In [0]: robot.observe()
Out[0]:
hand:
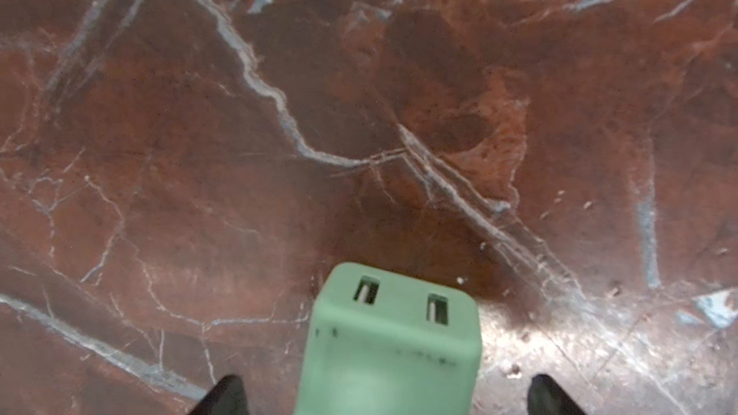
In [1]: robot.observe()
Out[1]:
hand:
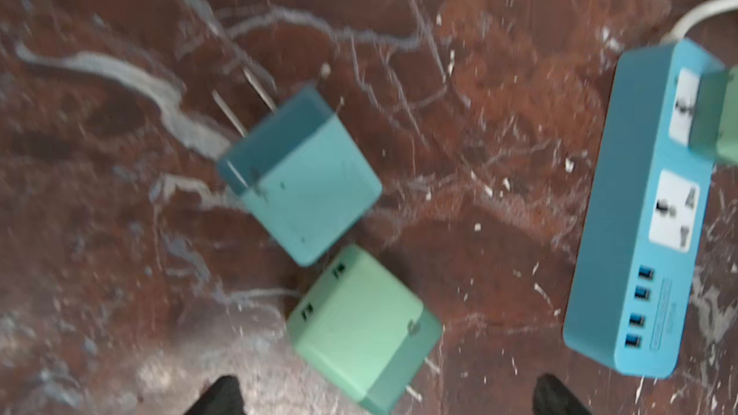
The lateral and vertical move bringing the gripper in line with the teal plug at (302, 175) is 2.7 centimetres to the left and 2.8 centimetres up.
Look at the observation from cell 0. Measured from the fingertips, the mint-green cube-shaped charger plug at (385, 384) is 0.5 centimetres away.
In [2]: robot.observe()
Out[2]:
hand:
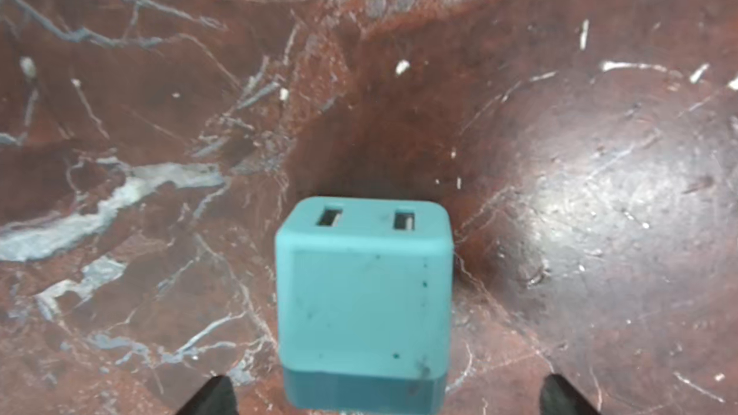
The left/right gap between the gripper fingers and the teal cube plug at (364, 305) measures 0.5 centimetres to the left.
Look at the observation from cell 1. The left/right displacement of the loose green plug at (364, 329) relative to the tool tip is 0.8 centimetres to the left.
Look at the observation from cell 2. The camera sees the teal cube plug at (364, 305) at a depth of 8.9 centimetres.
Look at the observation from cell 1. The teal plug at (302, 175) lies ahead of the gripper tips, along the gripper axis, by 5.6 centimetres.
